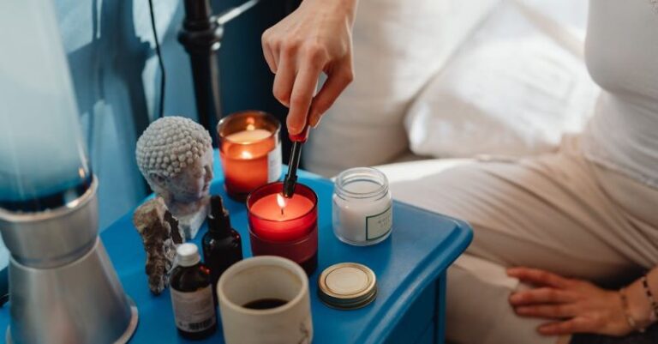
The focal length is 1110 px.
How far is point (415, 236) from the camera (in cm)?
121.9
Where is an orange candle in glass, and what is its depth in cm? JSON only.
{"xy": [249, 151], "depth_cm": 125.5}
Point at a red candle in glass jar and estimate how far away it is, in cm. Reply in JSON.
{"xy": [284, 224], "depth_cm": 111.8}
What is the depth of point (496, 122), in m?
1.592
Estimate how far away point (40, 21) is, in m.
0.939
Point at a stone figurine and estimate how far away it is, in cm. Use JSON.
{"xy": [178, 168], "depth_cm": 114.2}
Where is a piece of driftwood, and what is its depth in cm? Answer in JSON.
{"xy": [158, 241], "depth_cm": 112.4}
